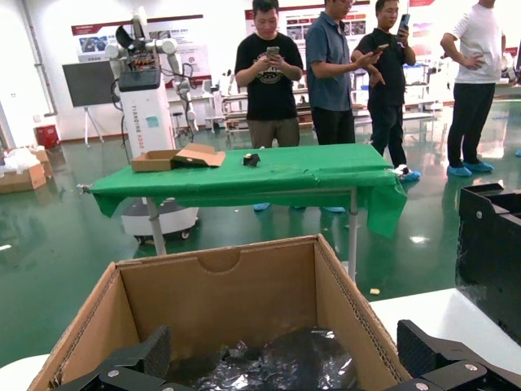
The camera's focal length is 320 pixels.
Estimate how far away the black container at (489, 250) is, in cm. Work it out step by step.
Actual span ~ 18.0 cm
Opposite edges: (488, 185), (488, 315)
Apparent span = 315 - 185 = 130 px
Depth = focal length * actual span / apparent span = 320 * 18.0 / 130 = 44.3 cm
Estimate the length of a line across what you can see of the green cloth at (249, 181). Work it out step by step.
Actual span ~ 118.6 cm
Opposite edges: (117, 172), (403, 192)
Apparent span = sqrt((403 - 117)**2 + (192 - 172)**2) = 287 px
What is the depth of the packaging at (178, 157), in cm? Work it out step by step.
Actual span ~ 42.7 cm
Opposite edges: (133, 161), (225, 153)
Apparent span = sqrt((225 - 133)**2 + (161 - 153)**2) = 92 px
Depth = focal length * actual span / apparent span = 320 * 42.7 / 92 = 148.5 cm
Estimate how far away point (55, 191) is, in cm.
361.3
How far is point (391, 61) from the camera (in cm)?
236.3
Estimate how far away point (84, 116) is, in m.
5.765
